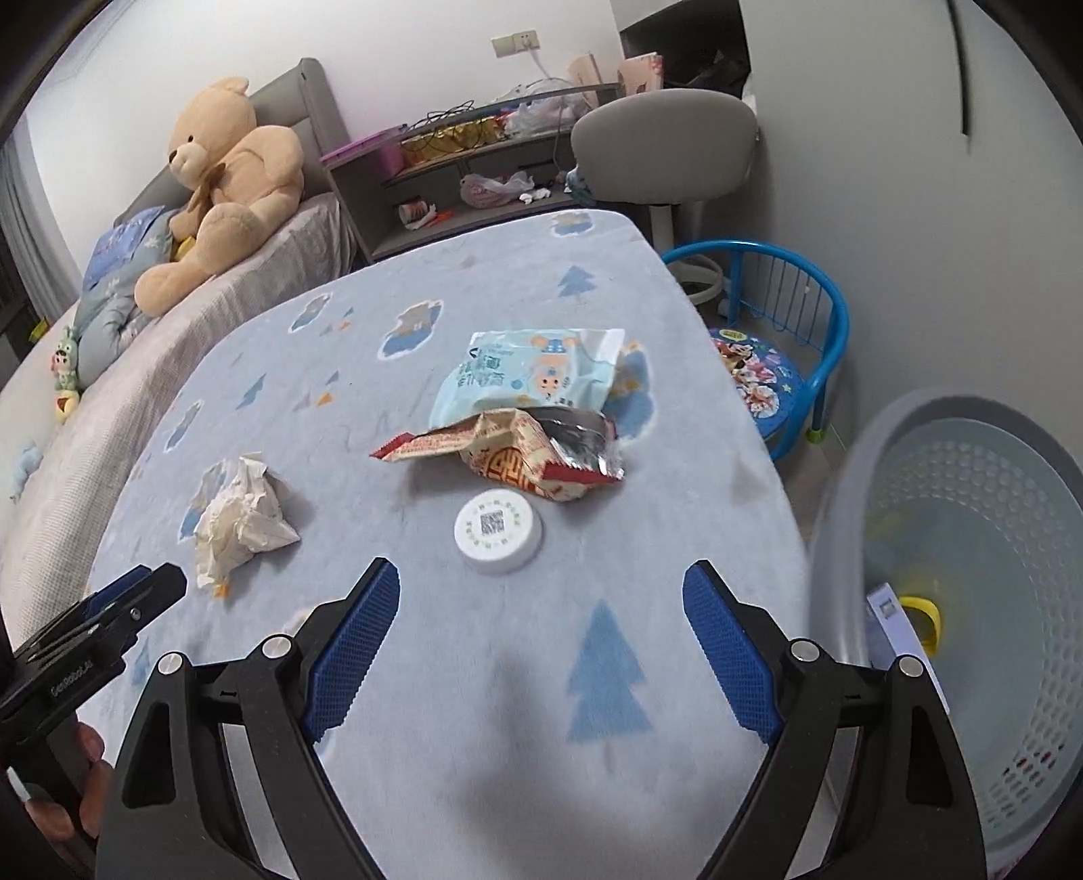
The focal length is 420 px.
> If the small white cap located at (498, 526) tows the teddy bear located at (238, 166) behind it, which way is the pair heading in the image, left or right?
Right.
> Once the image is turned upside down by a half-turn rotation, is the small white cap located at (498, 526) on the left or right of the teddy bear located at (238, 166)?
Left.
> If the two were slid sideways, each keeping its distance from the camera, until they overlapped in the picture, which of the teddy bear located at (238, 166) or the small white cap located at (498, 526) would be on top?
The small white cap.
